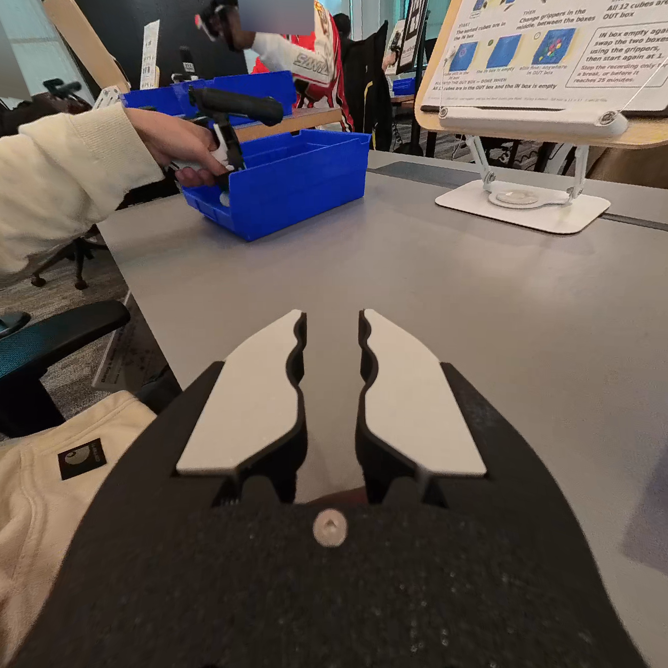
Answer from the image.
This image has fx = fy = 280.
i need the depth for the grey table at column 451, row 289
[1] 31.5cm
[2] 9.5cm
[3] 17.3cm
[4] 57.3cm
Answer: 1
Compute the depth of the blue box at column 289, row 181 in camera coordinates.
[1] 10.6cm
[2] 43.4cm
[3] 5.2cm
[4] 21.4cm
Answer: 2
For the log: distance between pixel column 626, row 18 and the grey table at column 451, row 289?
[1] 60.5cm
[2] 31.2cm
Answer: 2
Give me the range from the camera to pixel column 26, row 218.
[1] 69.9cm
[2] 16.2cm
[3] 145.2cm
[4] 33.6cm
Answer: 4
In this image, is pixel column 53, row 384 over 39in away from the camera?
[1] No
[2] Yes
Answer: 2
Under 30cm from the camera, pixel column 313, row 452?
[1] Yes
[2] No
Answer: 1
